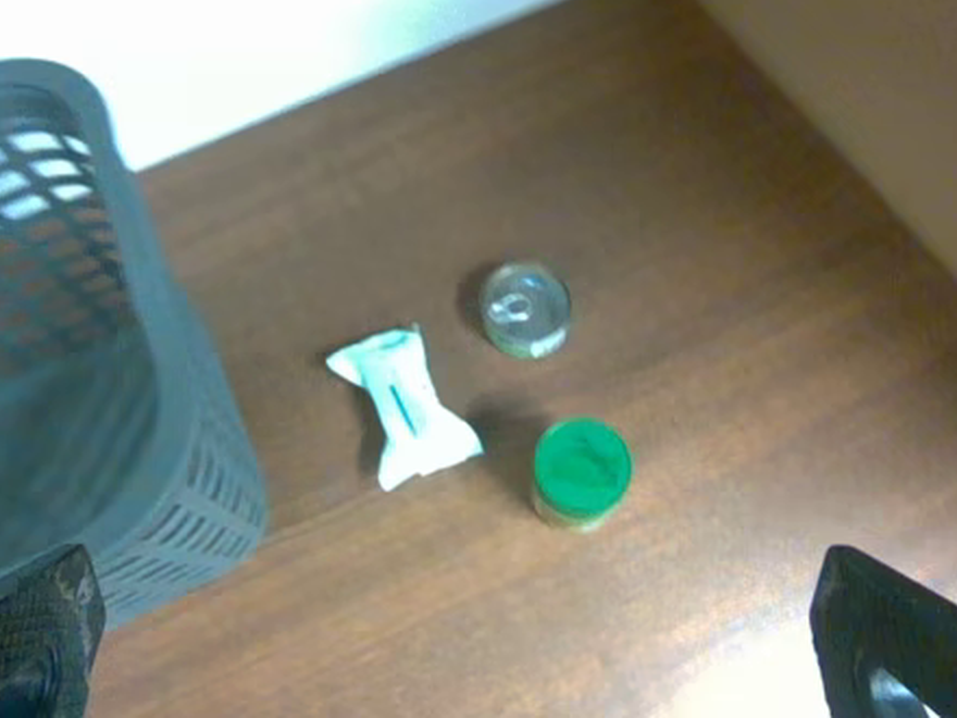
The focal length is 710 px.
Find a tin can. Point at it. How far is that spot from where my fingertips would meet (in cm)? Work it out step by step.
Where the fingertips would meet: at (457, 584), depth ≈ 9.5 cm
Tin can: at (525, 301), depth ≈ 59.1 cm
Forward = object depth − fingertip depth = 59.1 − 9.5 = 49.6 cm
Right of the fingertips ≈ 5.5 cm
Down from the fingertips ≈ -5.5 cm
Total distance = √(forward² + right² + down²) = √(49.6² + 5.5² + (-5.5)²) = 50.2 cm
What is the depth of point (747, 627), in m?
0.505
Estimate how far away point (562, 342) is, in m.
0.607
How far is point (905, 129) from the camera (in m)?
0.593
